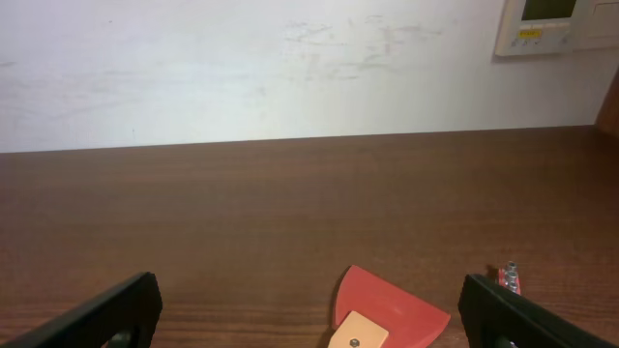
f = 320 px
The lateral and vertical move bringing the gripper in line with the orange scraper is 6.3 centimeters right and 14.8 centimeters down.
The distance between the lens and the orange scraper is 26.0 centimeters.
